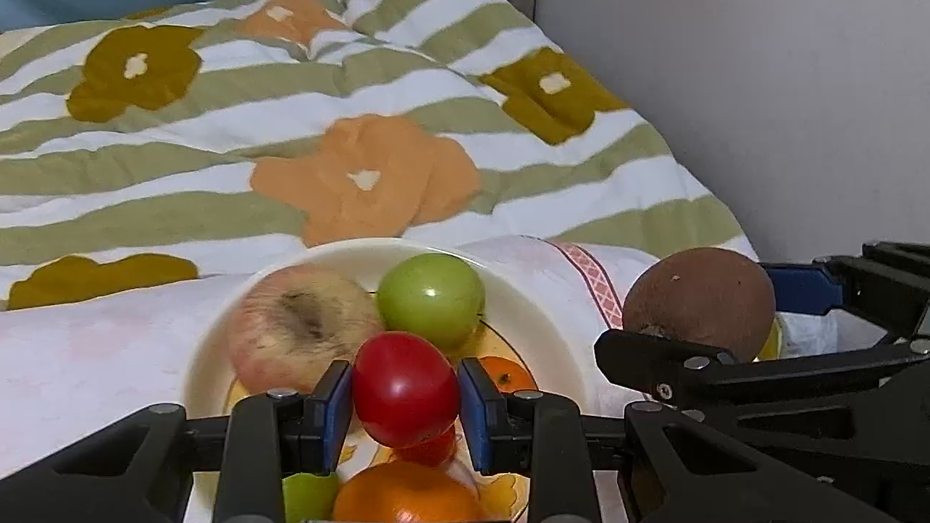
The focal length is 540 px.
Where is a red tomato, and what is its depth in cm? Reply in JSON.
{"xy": [405, 386], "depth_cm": 13.8}
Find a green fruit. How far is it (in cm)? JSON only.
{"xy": [431, 295], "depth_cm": 26.1}
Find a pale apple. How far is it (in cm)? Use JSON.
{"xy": [293, 328], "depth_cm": 22.4}
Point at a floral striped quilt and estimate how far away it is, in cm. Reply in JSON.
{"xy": [271, 111], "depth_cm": 72.9}
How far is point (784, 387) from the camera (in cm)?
10.0
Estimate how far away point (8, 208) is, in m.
0.608
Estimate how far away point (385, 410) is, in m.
0.138
